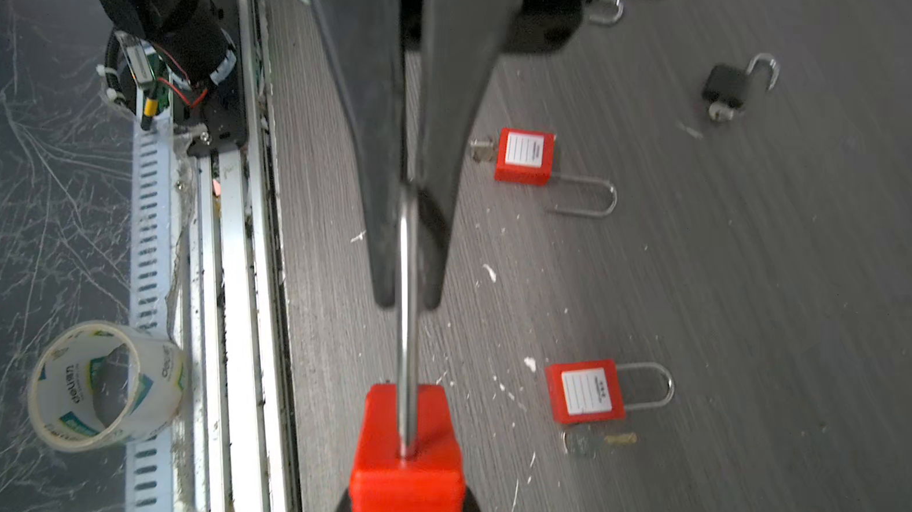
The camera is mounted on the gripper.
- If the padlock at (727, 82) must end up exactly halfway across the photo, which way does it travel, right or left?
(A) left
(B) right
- A
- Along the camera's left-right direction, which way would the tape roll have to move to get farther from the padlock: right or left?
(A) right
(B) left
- B
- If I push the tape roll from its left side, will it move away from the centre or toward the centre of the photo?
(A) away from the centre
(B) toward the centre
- B
